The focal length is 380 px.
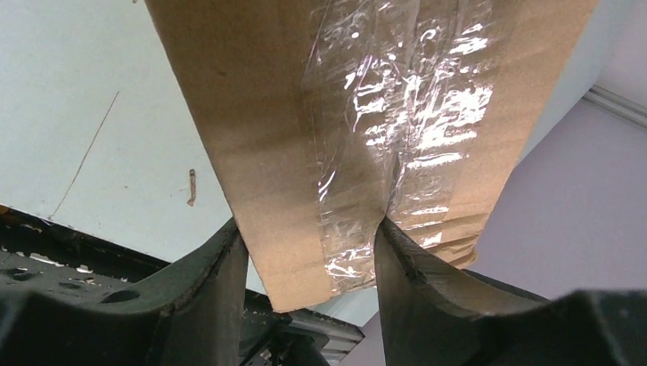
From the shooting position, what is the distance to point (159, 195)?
22.7cm

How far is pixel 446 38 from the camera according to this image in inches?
3.48

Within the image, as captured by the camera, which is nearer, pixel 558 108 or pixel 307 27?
pixel 307 27

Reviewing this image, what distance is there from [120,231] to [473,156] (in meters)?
0.201

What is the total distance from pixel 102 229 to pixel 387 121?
188mm

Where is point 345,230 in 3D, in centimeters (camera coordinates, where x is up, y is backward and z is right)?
(-1.6, -13.4, 0.8)

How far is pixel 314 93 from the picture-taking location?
0.291ft

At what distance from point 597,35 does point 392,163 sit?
0.681 metres

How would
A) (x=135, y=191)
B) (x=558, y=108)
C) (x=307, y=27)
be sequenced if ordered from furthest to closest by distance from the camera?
(x=558, y=108) > (x=135, y=191) > (x=307, y=27)

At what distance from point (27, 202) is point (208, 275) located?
15.0 centimetres

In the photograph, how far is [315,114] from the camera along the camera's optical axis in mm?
93

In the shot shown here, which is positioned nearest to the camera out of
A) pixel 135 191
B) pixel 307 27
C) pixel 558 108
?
pixel 307 27

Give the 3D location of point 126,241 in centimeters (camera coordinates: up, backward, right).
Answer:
(-3.6, -23.3, -12.1)

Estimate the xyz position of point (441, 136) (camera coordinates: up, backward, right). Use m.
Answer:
(0.014, -0.112, 0.034)

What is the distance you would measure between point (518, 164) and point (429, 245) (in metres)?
0.781

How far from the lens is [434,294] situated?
77 millimetres

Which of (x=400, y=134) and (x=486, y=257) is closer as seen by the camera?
(x=400, y=134)

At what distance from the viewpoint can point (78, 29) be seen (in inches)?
5.89

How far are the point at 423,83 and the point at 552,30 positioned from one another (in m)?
0.032

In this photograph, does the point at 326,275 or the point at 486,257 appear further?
the point at 486,257

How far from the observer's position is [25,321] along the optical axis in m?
0.033

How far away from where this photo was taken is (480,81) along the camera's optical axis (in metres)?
0.099

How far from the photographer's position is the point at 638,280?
2.246 ft
